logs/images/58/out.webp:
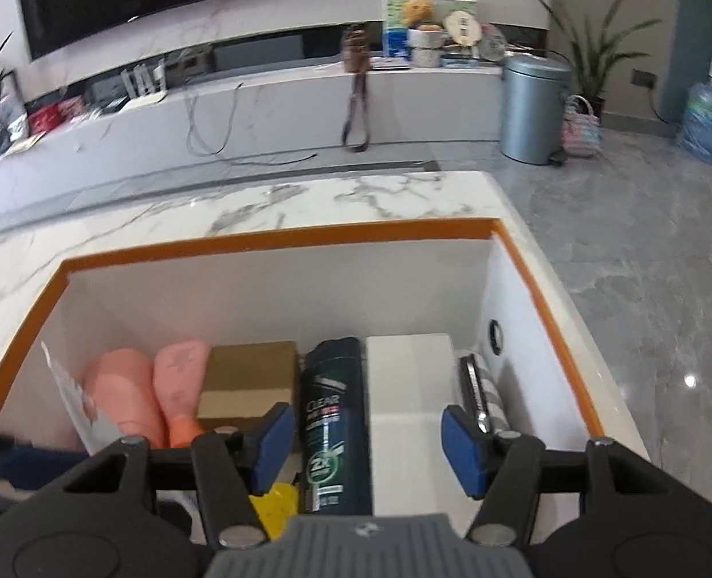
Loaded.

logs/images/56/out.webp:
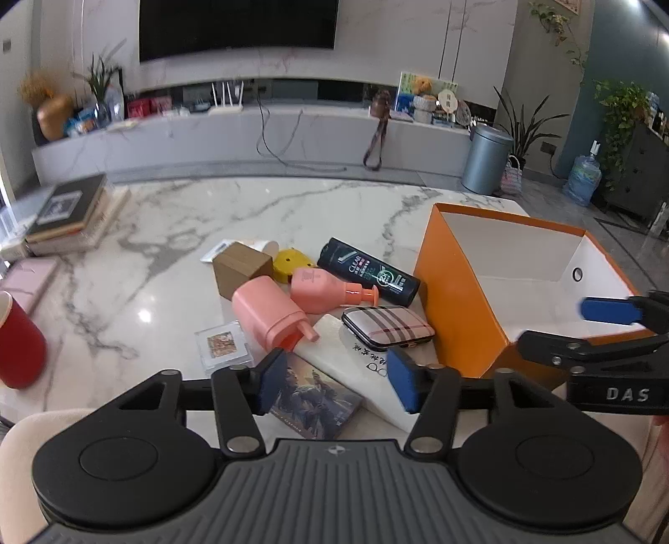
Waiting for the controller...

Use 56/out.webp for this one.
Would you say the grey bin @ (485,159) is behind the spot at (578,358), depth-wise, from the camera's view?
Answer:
Yes.
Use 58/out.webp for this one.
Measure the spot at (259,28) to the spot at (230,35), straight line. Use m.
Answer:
0.13 m.
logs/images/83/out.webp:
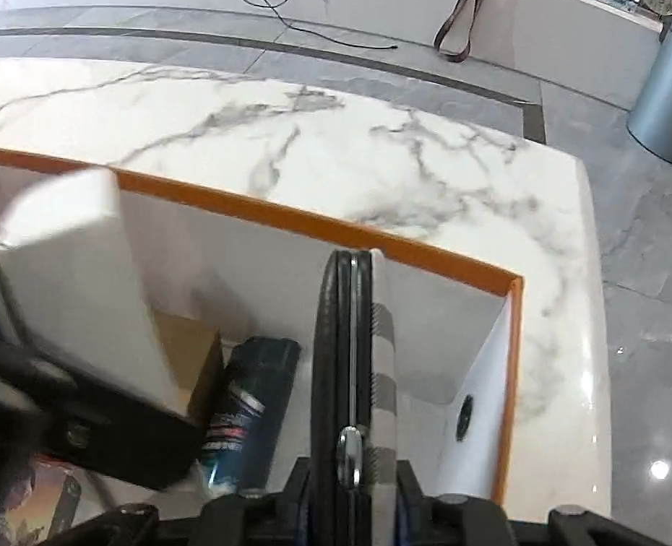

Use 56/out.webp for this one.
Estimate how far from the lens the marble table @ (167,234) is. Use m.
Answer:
0.46 m.
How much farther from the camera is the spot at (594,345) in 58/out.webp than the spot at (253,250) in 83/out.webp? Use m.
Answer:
0.06 m.
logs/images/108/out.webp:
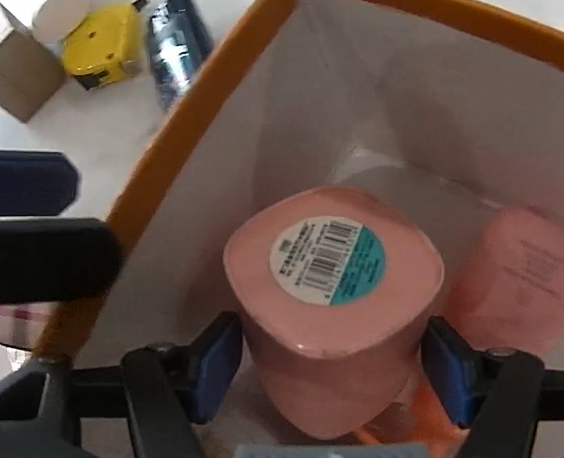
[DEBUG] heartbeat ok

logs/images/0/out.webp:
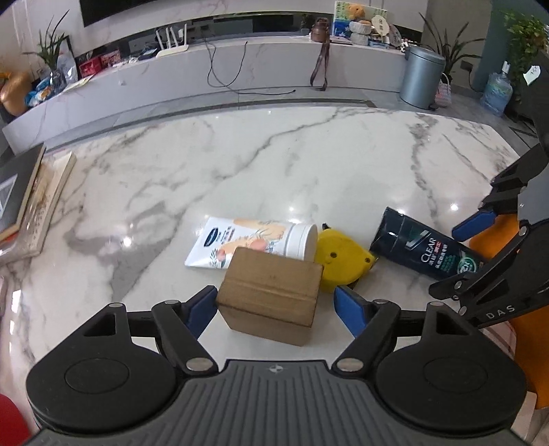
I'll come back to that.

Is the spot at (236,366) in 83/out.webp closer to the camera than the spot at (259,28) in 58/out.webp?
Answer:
Yes.
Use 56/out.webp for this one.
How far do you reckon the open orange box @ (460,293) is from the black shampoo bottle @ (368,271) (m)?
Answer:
0.13 m.
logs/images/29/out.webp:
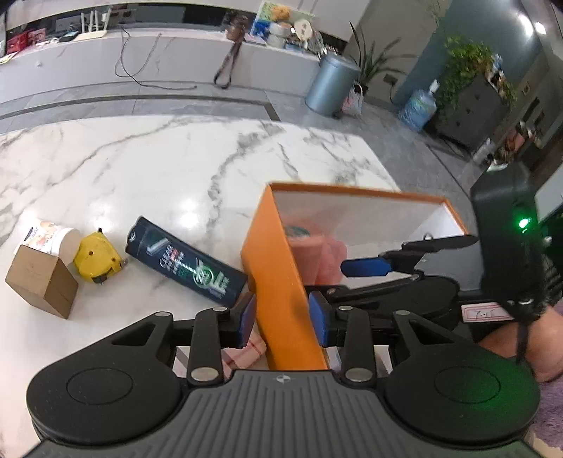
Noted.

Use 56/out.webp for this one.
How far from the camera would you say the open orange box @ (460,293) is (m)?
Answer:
0.29 m.
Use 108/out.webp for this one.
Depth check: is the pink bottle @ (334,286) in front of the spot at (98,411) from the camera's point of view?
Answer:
No.
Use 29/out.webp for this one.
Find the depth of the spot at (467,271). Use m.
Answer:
0.12 m.
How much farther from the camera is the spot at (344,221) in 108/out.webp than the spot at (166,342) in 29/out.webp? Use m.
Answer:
0.06 m.
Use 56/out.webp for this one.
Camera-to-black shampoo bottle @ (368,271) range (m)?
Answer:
0.39 m.
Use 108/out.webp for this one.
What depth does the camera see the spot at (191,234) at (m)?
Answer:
0.14 m.
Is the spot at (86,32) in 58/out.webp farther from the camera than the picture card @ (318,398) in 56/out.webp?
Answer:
Yes.
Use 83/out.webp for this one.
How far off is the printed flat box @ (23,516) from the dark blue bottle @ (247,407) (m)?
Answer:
0.13 m.
